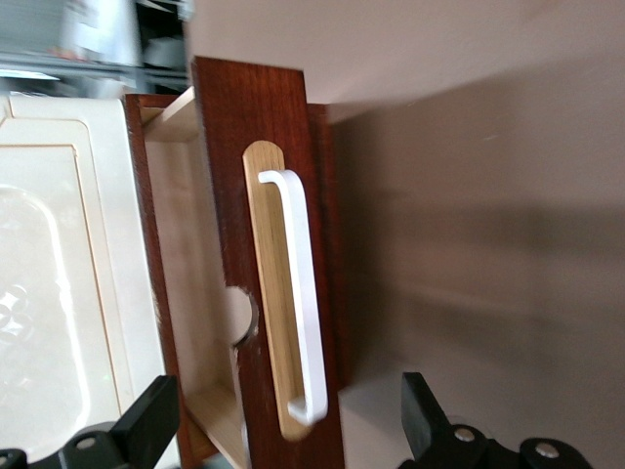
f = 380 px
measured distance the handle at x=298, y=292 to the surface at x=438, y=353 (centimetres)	18.0
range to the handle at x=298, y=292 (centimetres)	22.0
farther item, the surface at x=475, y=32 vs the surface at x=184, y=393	surface at x=184, y=393
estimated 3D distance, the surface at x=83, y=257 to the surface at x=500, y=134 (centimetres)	32.6
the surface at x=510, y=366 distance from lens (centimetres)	27.8
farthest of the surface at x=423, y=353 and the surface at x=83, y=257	surface at x=423, y=353
